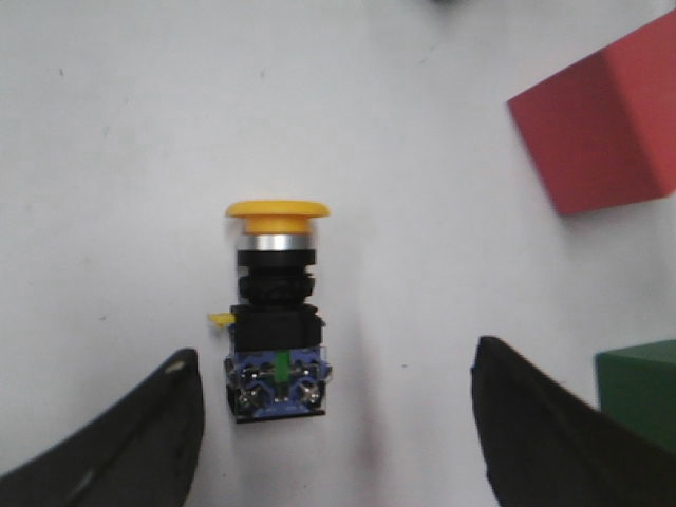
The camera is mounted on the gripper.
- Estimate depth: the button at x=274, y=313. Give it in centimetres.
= 17.8
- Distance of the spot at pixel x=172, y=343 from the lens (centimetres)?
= 19.9
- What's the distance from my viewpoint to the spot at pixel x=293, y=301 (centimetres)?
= 18.3
